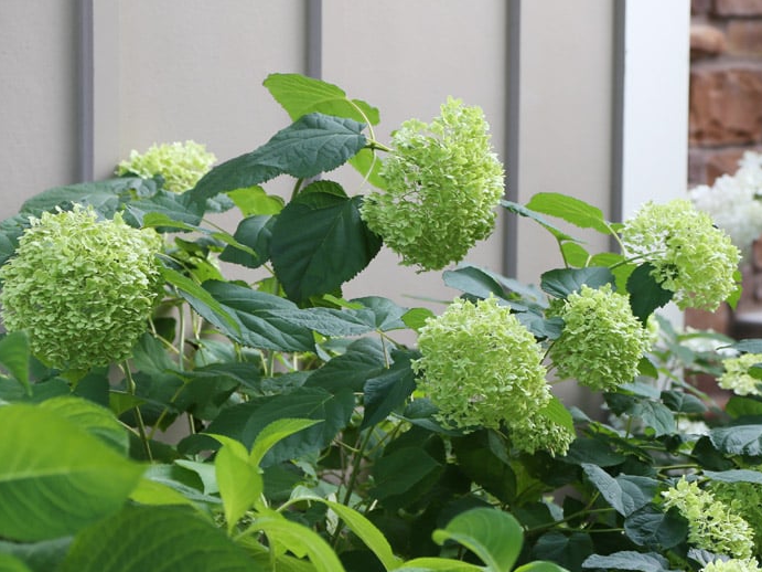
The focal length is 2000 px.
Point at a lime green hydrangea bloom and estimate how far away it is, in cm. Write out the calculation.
Position in the image: (437, 188)
Endpoints: (408, 264), (468, 106)
Span in pixels = sqrt((468 - 408)**2 + (264 - 106)**2) = 169 px
Real span ~ 15.0 cm
Depth = focal length * real span / span in pixels = 2000 * 15.0 / 169 = 177.5 cm
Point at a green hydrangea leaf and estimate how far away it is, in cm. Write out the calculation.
Position in the image: (286, 156)
Endpoints: (183, 194), (363, 126)
Span in pixels = sqrt((363 - 183)**2 + (194 - 126)**2) = 192 px
Real span ~ 17.2 cm
Depth = focal length * real span / span in pixels = 2000 * 17.2 / 192 = 179.2 cm
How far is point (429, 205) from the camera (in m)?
1.773
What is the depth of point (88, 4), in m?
2.125
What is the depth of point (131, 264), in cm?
166.8
